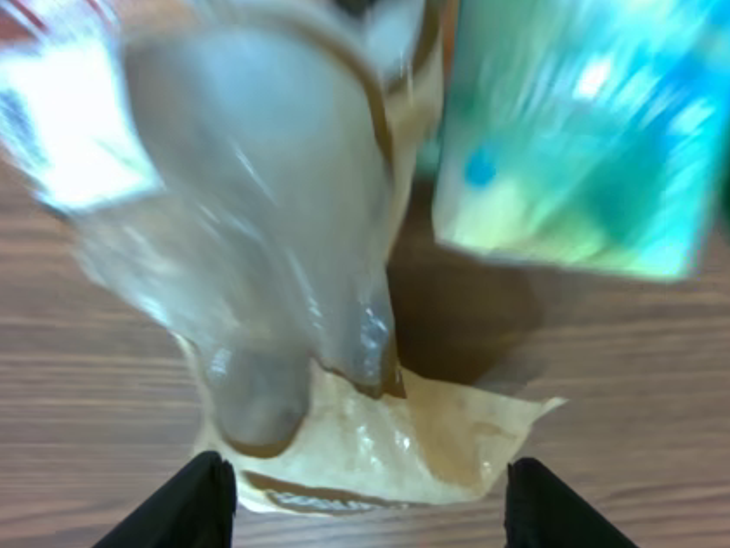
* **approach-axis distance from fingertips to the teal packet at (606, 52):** 1.6 in.
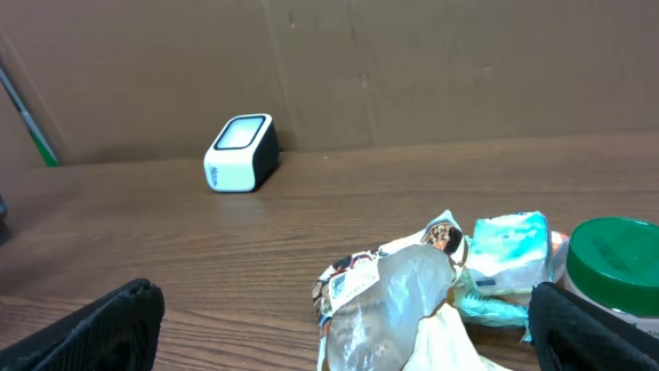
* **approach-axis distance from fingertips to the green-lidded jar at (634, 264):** 3.9 in.
